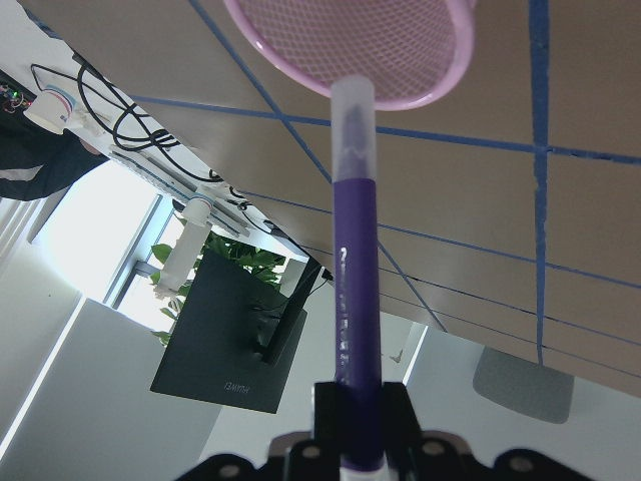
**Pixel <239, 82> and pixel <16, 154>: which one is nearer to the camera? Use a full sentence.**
Of pixel <239, 82> and pixel <16, 154>, the one in front from the camera's view is pixel <239, 82>.

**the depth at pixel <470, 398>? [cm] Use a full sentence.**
In this image, the depth of pixel <470, 398> is roughly 227 centimetres.

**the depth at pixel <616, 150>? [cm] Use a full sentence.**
The range from the camera to pixel <616, 150> is 31 centimetres.

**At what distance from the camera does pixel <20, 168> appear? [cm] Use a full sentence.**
Seen from the camera, pixel <20, 168> lies at a depth of 146 centimetres.

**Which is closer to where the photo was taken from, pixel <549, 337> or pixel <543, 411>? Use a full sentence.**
For pixel <549, 337> versus pixel <543, 411>, closer to the camera is pixel <549, 337>.

